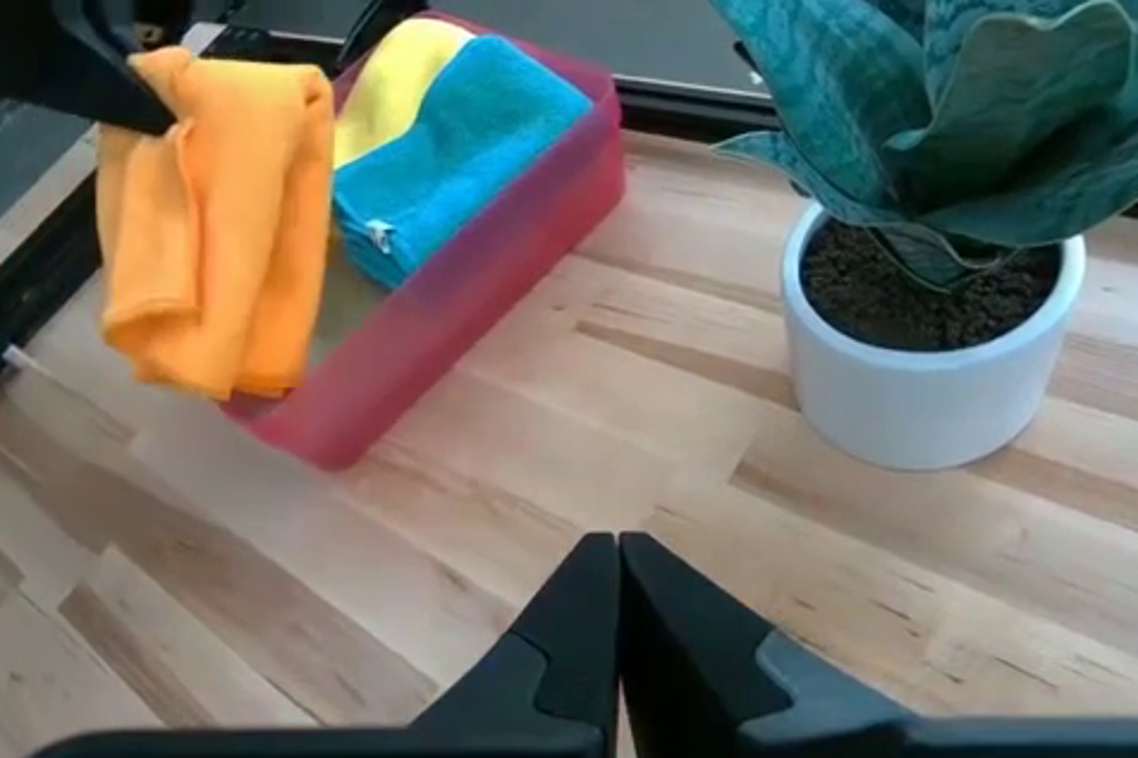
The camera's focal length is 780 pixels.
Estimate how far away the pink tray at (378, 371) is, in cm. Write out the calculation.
Physical size: about 25.4 cm
Opposite edges: (296, 456), (609, 75)
Size in the image = sqrt((609 - 296)^2 + (456 - 75)^2) = 493 px
Distance from the camera = focal length * physical size / size in the image = 780 * 25.4 / 493 = 40.2 cm
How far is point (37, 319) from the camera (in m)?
0.577
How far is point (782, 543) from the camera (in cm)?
31.2
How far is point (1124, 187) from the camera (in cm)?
14.8
